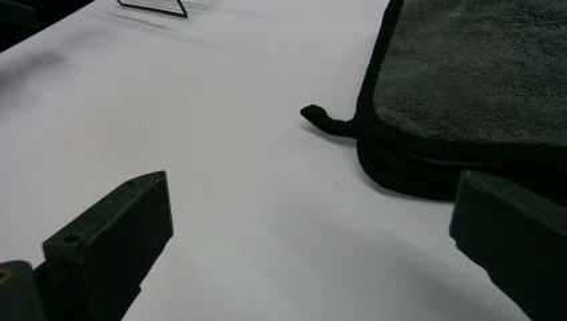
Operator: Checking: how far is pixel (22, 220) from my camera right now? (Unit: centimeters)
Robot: 20.5 centimeters.
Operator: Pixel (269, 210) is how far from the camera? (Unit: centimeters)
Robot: 15.6 centimeters.
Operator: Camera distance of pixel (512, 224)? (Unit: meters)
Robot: 0.068 meters.
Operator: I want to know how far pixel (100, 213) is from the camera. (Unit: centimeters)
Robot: 6.7 centimeters.
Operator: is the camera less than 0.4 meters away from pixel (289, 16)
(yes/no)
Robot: Yes.
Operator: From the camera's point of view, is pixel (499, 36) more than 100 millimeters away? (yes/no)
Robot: Yes.
